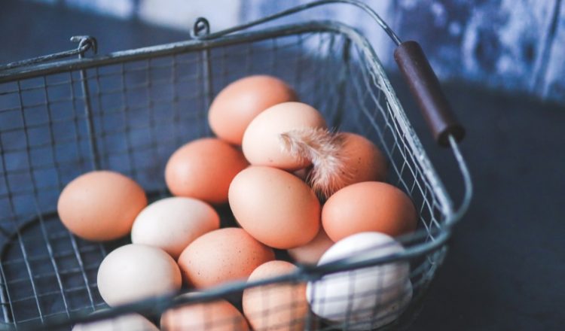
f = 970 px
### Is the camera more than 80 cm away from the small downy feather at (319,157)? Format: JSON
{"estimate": false}

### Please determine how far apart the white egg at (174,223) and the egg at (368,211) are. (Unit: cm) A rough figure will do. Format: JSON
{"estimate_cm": 13}

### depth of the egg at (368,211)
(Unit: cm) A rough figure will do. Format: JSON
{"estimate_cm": 56}

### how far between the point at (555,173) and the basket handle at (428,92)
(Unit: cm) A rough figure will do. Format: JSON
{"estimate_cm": 28}

